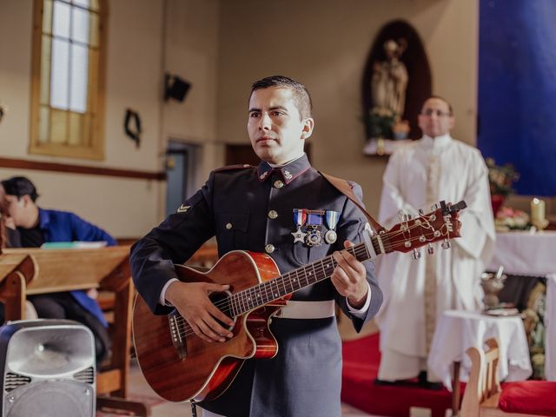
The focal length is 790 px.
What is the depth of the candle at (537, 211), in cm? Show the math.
Edge pixels: (537, 197), (537, 222)
Real span ≈ 19.5 cm
Span in the image = 222 − 197 = 25 px
Depth = focal length × real span ÷ span in the image = 790 × 19.5 ÷ 25 = 616.2 cm
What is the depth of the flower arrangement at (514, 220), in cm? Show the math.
Edge pixels: (494, 219), (529, 219)
Real span ≈ 27.2 cm
Span in the image = 529 − 494 = 35 px
Depth = focal length × real span ÷ span in the image = 790 × 27.2 ÷ 35 = 613.9 cm
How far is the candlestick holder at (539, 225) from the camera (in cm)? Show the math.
Edge pixels: (530, 222), (549, 222)
Real span ≈ 14.7 cm
Span in the image = 549 − 530 = 19 px
Depth = focal length × real span ÷ span in the image = 790 × 14.7 ÷ 19 = 611.2 cm
